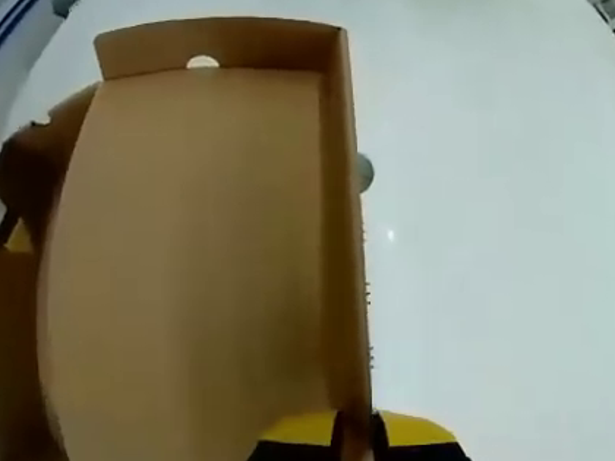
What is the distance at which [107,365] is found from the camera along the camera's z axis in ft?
0.397

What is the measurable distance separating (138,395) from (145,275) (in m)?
0.060

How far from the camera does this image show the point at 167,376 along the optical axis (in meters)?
0.125

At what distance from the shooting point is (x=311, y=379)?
0.439ft

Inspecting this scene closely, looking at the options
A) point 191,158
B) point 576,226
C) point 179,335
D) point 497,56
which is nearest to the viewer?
point 179,335

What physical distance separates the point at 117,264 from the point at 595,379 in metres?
0.363

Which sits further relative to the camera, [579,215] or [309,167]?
[579,215]

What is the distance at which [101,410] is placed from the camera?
112 mm

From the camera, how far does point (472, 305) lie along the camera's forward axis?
0.187 m

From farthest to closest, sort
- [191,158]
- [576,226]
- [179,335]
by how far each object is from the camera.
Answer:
[576,226] > [191,158] > [179,335]

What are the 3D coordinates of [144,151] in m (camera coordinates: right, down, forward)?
(-0.096, -0.049, 0.159)

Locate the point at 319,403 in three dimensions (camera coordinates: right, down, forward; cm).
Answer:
(0.4, 8.1, 13.0)

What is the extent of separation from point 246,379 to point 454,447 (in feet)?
0.316

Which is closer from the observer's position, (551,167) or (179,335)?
(179,335)

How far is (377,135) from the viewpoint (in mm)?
229

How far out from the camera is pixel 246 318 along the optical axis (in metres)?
0.140

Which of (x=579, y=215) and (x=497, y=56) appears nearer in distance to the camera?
(x=579, y=215)

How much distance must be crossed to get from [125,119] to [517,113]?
321 mm

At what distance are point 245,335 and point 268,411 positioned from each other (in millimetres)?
38

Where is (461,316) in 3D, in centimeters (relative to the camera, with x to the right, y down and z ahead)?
(10.5, 5.7, 18.6)

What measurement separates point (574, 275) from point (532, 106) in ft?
0.570

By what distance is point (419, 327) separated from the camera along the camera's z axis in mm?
187

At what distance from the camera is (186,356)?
0.130 metres
